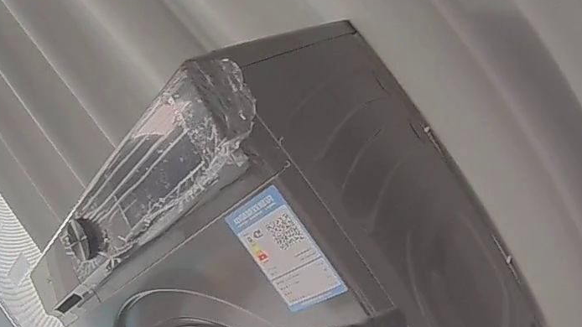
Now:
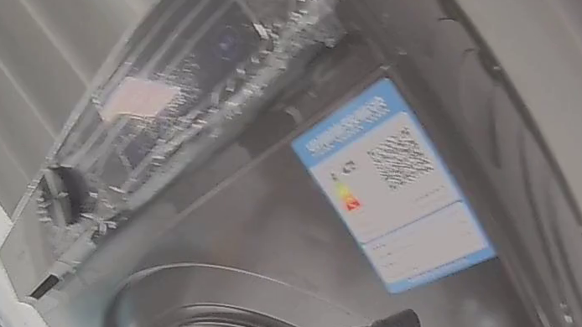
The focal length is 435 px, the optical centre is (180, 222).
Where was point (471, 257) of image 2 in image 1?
[332, 291]
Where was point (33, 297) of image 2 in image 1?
[59, 311]
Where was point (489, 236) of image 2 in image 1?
[343, 278]
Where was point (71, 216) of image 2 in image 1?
[90, 253]
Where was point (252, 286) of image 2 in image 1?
[211, 305]
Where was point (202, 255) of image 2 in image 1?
[178, 283]
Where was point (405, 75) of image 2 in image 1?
[287, 180]
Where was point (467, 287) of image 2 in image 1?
[334, 309]
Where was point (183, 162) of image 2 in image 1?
[162, 224]
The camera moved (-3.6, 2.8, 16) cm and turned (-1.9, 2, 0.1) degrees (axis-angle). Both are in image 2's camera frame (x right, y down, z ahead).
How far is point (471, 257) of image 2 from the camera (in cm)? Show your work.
In image 1: (332, 291)
Lens distortion: too large to triangulate
Estimated depth ~ 20.4 cm
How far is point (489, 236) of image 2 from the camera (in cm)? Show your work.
In image 1: (343, 278)
Lens distortion: too large to triangulate
Estimated depth ~ 19.5 cm
